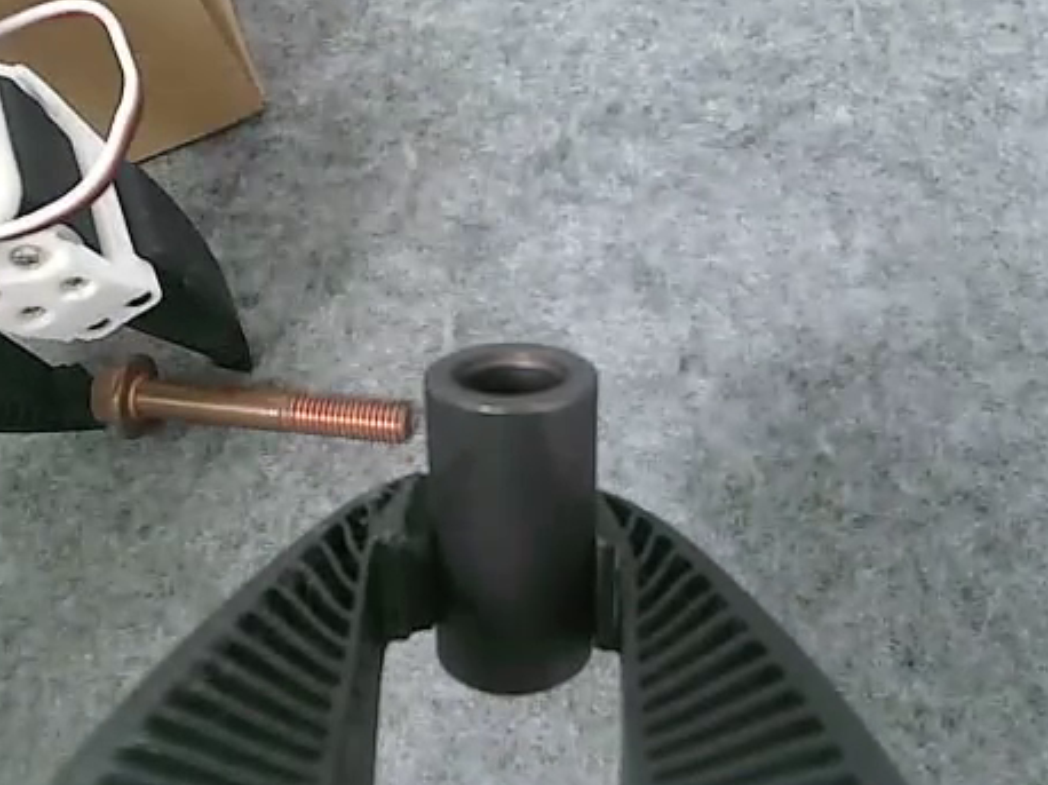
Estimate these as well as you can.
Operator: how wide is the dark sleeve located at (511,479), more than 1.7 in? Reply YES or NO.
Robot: NO
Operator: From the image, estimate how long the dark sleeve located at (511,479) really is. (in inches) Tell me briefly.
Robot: Looks like 1.7 in.
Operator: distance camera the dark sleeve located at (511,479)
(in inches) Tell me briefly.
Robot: Roughly 4.6 in.
